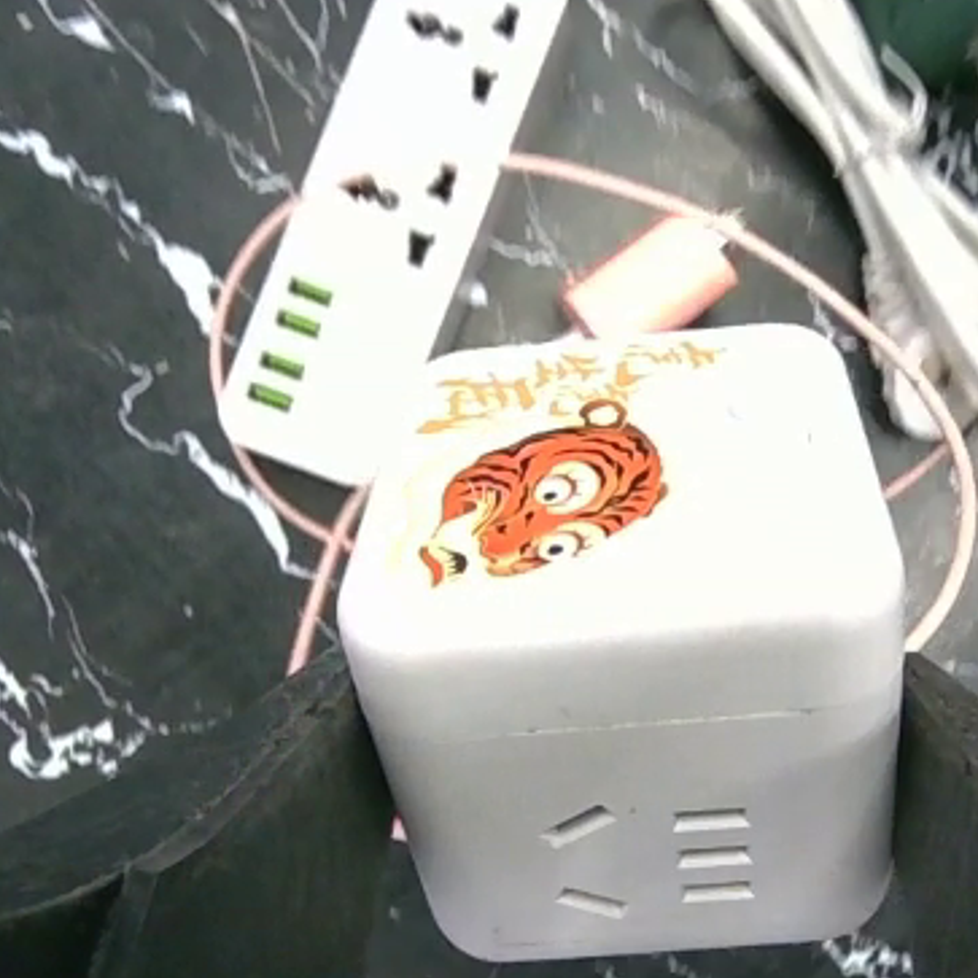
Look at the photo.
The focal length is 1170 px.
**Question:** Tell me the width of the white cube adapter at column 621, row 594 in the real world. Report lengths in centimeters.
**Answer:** Just about 5.2 cm.

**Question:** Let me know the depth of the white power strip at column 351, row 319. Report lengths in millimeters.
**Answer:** Estimated at 322 mm.

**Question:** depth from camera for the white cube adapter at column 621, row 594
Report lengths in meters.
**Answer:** Somewhere near 0.108 m.

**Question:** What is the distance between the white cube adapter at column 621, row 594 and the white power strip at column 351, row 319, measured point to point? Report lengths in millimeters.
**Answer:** ~237 mm

